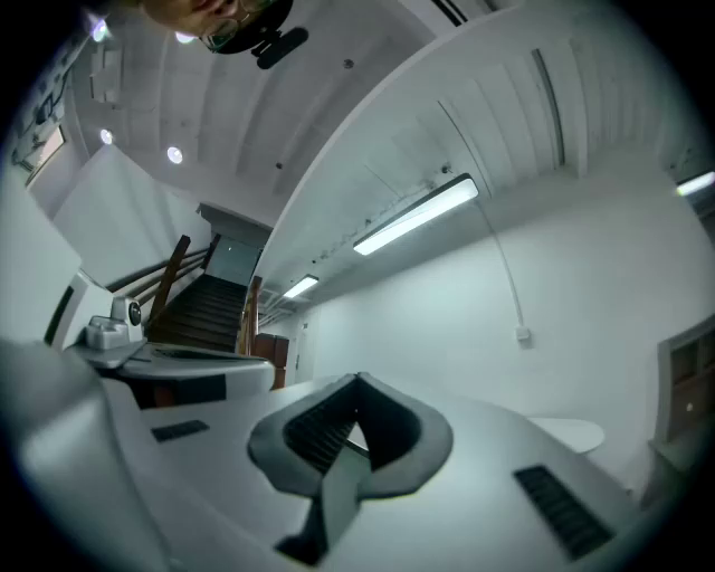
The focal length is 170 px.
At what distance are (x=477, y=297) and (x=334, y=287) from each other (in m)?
2.350

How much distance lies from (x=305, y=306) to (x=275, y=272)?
4.046ft

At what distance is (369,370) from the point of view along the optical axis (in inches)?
73.23

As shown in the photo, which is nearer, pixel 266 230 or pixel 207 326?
pixel 207 326

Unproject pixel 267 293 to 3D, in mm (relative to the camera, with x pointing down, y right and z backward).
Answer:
(133, -2284, -3840)

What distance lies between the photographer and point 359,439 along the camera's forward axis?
5.249 feet

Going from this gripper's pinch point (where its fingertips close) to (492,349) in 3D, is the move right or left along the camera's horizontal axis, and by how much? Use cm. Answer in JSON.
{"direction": "right", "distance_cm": 97.8}

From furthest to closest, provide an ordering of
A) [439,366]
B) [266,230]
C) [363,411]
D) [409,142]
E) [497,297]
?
[266,230]
[439,366]
[497,297]
[409,142]
[363,411]

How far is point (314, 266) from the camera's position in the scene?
107.15 inches

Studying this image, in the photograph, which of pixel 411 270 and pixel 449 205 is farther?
pixel 411 270

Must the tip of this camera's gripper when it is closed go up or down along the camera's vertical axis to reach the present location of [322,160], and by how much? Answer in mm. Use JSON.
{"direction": "up", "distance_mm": 894}

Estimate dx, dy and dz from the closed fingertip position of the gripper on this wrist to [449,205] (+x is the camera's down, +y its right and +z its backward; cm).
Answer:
(-65.5, 65.6, -96.0)

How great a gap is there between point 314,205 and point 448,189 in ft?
3.402

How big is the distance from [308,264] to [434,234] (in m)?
1.901

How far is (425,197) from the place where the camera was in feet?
3.567

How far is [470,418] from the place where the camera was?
89.4 cm

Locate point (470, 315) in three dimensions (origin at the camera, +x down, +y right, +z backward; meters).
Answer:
(0.226, 0.901, -1.219)

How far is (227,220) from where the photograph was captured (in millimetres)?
4445

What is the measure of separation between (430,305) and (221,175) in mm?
6638

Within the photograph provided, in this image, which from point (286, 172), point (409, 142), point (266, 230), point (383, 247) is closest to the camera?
point (409, 142)

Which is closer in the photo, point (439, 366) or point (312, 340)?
point (439, 366)

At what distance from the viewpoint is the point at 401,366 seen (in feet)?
5.133

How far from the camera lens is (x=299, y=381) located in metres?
3.104

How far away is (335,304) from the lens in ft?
9.386

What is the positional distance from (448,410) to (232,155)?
6.894 metres

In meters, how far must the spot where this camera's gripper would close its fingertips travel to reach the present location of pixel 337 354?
2.507

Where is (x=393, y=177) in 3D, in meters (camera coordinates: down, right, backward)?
(-0.936, 0.283, -1.257)
